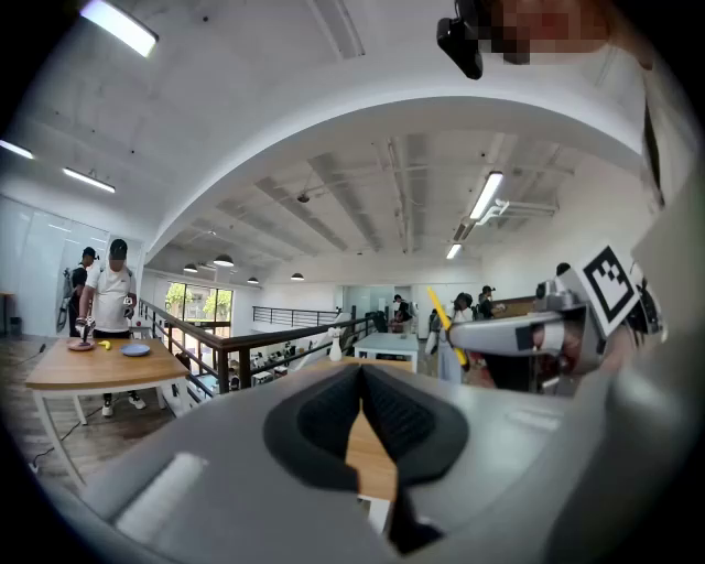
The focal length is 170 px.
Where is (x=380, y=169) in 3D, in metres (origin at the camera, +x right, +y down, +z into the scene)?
(0.384, -1.763, 2.312)

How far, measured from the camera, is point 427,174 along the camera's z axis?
245.8 cm

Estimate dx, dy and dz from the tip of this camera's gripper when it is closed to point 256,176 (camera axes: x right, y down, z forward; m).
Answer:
(-0.755, -0.834, 0.903)

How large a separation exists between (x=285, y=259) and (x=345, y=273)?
9.572 ft

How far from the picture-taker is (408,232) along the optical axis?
4.517 m

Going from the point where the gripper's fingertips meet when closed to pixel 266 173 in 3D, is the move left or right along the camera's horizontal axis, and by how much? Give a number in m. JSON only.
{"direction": "left", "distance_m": 0.661}

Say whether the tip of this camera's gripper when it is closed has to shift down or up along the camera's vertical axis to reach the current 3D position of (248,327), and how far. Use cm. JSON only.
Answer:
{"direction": "down", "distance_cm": 220.7}

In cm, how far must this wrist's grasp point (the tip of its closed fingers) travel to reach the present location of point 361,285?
642.0

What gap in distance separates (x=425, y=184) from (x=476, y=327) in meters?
3.385

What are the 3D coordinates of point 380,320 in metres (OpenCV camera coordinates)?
(0.543, 0.870, 3.613)

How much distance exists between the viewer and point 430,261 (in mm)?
5786

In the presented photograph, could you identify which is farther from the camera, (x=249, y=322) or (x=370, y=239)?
(x=249, y=322)

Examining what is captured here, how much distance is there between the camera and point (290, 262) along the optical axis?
24.250ft

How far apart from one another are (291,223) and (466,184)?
4650 millimetres

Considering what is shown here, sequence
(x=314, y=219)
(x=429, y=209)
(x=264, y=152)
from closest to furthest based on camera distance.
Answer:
1. (x=264, y=152)
2. (x=429, y=209)
3. (x=314, y=219)

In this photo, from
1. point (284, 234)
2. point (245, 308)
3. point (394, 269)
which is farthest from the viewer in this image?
point (245, 308)

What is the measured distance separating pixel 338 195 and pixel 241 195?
2355 mm

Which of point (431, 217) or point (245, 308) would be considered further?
point (245, 308)

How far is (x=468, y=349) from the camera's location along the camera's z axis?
0.458 feet

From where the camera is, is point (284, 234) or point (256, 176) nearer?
point (256, 176)

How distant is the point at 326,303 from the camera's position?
672.1cm

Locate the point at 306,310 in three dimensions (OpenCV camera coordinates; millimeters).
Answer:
(-2105, 1247, 6870)

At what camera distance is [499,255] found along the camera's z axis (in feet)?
12.918

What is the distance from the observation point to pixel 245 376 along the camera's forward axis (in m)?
0.826

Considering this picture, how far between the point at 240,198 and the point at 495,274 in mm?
7337

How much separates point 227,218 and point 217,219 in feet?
1.136

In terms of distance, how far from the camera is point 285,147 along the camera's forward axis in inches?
31.19
